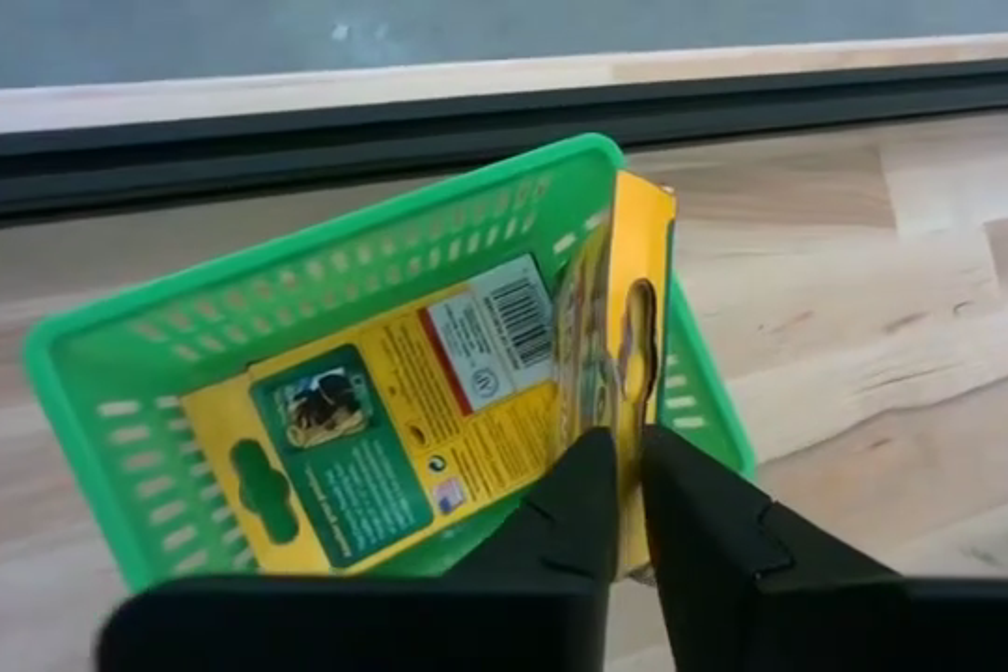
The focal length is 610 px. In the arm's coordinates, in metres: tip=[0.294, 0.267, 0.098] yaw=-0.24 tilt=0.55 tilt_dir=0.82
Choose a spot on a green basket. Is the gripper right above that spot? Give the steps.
Green basket: at (103, 355)
Spot straight below the gripper: (526, 435)
Offset right in the image ≈ -0.107 m
Offset up in the image ≈ 0.019 m
Image right, in the arm's axes = (cos(yaw), sin(yaw)) = (cos(-0.24), sin(-0.24)) = (0.971, -0.238)
Image up, in the arm's axes = (-sin(yaw), cos(yaw)) = (0.238, 0.971)
Move = offset right × image right + offset up × image up = -0.107 × (0.971, -0.238) + 0.019 × (0.238, 0.971) = (-0.099, 0.044) m
Target = tip + move = (0.294, 0.267) + (-0.099, 0.044) = (0.195, 0.311) m
Length of the move = √((-0.099)² + 0.044²) = 0.108 m
Lined up (within 0.02 m)? 0.108 ≥ 0.02, so no
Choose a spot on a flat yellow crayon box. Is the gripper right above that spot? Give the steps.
Flat yellow crayon box: at (615, 355)
Spot straight below the gripper: (526, 435)
Offset right in the image ≈ -0.007 m (measured parallel to the ground, though from here the point appears right of the landing spot)
Offset up in the image ≈ 0.015 m
Image right, in the arm's axes = (cos(yaw), sin(yaw)) = (cos(-0.24), sin(-0.24)) = (0.971, -0.238)
Image up, in the arm's axes = (-sin(yaw), cos(yaw)) = (0.238, 0.971)
Move = offset right × image right + offset up × image up = -0.007 × (0.971, -0.238) + 0.015 × (0.238, 0.971) = (-0.003, 0.016) m
Target = tip + move = (0.294, 0.267) + (-0.003, 0.016) = (0.291, 0.283) m
Length of the move = √((-0.003)² + 0.016²) = 0.016 m
Lined up (within 0.02 m)? 0.016 < 0.02, so yes
